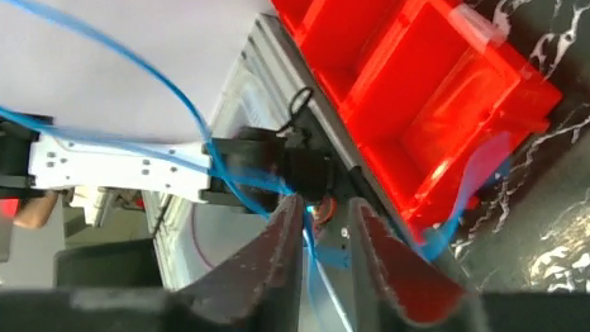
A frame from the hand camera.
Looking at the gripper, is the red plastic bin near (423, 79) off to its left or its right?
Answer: Right.
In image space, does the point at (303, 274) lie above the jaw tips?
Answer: No.
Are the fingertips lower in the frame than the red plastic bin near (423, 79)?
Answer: Yes.
